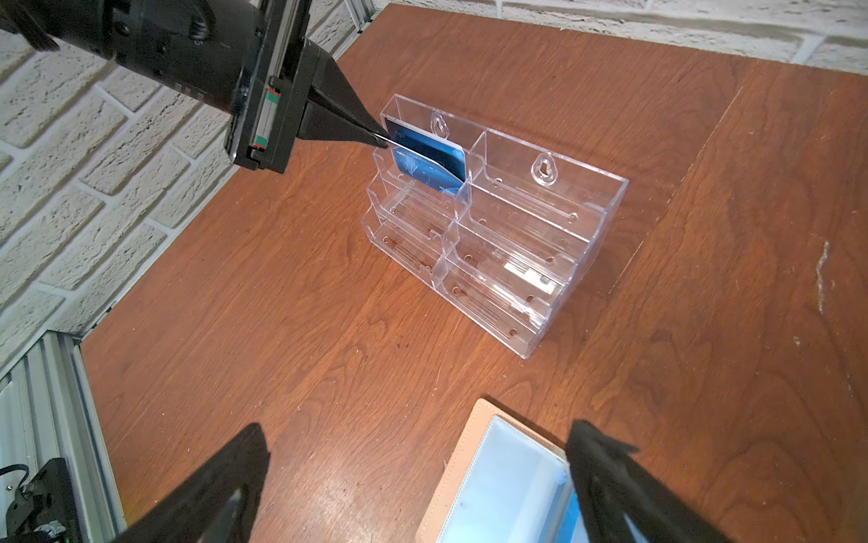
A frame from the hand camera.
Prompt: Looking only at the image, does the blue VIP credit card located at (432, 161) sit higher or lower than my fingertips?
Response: Higher

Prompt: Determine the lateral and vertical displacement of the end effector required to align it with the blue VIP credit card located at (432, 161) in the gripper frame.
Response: 0.9 cm to the right and 4.8 cm up

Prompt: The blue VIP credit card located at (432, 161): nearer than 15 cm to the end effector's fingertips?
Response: No

